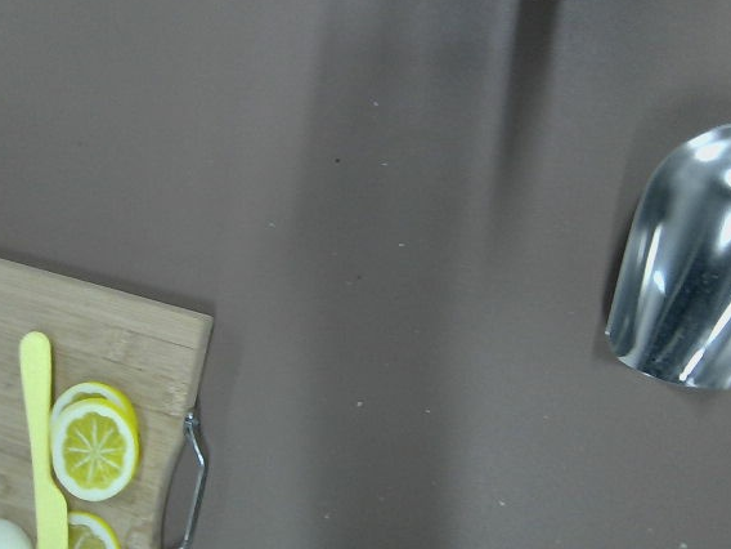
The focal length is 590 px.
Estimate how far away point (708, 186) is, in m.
0.324
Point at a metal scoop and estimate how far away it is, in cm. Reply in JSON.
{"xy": [687, 324], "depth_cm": 33.0}
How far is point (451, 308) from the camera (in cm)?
37.1
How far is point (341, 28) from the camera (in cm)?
39.0
